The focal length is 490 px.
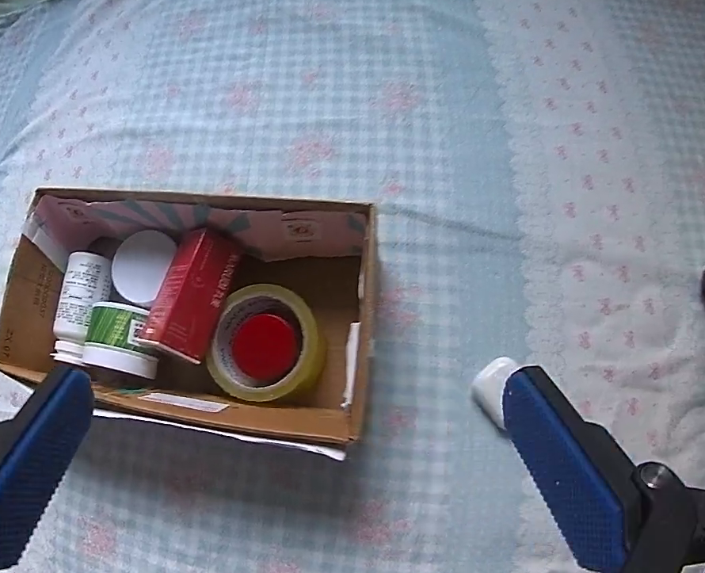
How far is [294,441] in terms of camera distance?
305mm

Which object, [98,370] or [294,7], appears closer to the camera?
[98,370]

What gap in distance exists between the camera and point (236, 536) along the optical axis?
366mm

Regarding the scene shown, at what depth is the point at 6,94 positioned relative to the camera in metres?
0.544

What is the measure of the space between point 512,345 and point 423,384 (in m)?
0.083

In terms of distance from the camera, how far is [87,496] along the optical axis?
0.380m

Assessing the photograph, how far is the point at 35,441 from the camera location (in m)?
0.078

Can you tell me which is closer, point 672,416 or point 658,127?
point 672,416

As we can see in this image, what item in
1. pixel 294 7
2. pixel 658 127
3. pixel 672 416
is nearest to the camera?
pixel 672 416

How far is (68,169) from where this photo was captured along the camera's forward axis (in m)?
0.489

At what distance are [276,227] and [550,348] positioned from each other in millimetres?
253

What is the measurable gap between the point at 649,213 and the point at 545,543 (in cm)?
31.5

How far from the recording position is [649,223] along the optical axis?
409mm

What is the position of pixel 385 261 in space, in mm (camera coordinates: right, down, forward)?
(29, -22, 429)

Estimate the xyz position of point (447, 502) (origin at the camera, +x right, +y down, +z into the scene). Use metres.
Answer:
(0.080, 0.177, 0.366)

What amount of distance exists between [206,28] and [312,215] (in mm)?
354

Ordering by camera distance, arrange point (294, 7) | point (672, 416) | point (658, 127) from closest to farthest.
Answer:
point (672, 416) → point (658, 127) → point (294, 7)

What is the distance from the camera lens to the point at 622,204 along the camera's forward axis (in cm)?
41.7

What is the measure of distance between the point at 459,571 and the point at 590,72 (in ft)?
1.673

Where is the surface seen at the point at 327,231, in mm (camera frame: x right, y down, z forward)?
(-19, -43, 376)

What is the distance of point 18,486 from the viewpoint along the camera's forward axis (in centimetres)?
6.9

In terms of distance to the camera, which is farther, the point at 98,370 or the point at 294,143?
the point at 294,143

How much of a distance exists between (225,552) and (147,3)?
68.0cm
